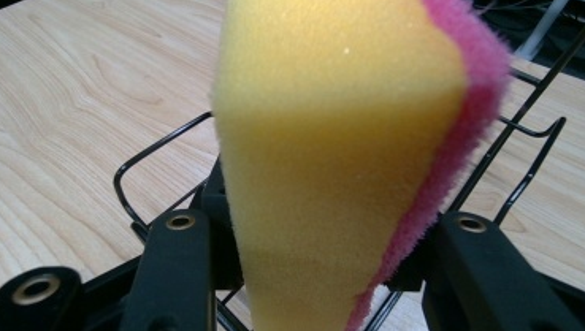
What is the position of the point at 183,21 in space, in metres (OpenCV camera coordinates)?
(-0.111, -0.147, 0.342)

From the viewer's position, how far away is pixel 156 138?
9.66 inches

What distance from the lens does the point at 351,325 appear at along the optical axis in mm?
77

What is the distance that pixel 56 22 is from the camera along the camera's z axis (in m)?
0.335

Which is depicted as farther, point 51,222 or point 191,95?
point 191,95

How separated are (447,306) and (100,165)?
0.750ft

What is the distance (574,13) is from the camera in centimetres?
158.9

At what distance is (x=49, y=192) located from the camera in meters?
0.215

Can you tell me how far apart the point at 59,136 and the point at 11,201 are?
2.21 inches

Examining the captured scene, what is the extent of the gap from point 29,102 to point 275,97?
312 millimetres

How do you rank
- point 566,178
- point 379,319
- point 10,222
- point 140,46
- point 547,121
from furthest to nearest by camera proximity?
point 140,46 > point 547,121 > point 566,178 > point 10,222 > point 379,319

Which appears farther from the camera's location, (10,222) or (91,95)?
(91,95)

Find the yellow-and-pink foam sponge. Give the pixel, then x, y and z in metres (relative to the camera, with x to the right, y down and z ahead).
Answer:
[338, 125], at (0.005, -0.004, 0.039)

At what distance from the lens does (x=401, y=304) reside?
0.595 ft

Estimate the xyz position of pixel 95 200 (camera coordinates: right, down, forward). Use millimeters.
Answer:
(-125, 22, 213)

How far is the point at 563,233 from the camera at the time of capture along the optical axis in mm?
209

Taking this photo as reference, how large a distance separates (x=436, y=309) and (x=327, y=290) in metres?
0.025

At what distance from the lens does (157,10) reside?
0.353 m
